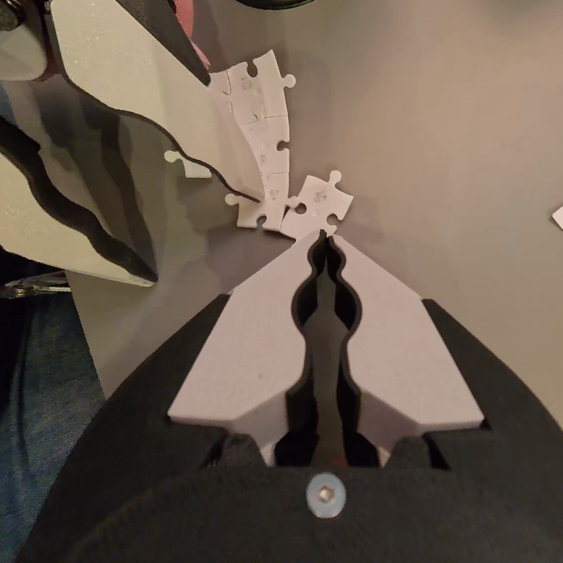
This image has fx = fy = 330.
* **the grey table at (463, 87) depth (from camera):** 14.4 cm
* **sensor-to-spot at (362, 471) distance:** 5.3 cm
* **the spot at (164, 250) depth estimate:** 18.0 cm
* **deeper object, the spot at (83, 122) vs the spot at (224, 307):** the spot at (83, 122)
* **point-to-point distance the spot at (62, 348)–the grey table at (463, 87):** 28.6 cm
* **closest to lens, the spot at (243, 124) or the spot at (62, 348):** the spot at (243, 124)
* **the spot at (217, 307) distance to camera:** 9.4 cm
